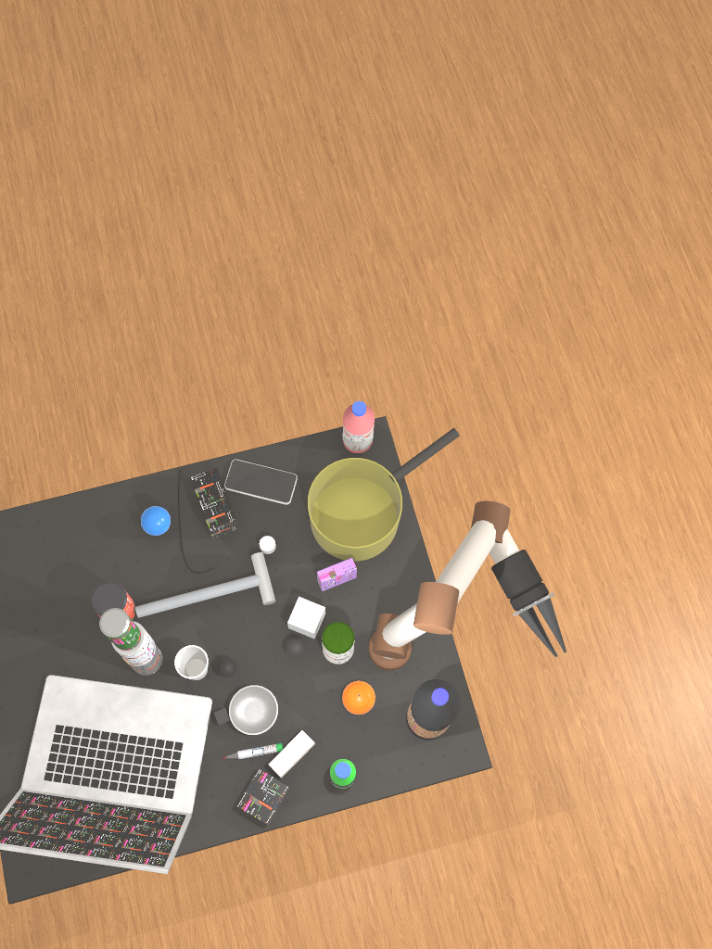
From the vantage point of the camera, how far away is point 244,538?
94.94 inches

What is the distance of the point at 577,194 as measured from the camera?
3689 millimetres

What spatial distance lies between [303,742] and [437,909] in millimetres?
982

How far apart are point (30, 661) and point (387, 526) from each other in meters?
0.808

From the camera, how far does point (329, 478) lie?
241.6 centimetres

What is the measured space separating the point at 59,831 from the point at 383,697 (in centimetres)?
68.5

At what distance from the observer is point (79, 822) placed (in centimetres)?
211.7

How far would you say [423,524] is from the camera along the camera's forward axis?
329.2cm

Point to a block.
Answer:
[291,753]

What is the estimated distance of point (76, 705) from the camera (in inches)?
89.50

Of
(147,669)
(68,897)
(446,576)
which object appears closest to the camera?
(446,576)

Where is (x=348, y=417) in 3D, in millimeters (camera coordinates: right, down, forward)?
(-17, -122, 2357)

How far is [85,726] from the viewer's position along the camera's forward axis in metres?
2.260

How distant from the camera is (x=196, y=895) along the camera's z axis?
9.626ft

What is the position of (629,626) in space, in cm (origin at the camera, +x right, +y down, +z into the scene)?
(79.2, 44.1, 319.7)

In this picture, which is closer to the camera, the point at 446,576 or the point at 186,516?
the point at 446,576

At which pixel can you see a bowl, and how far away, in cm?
[253,710], 228.3 cm

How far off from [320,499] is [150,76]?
2.087 m

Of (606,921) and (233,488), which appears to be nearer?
(233,488)
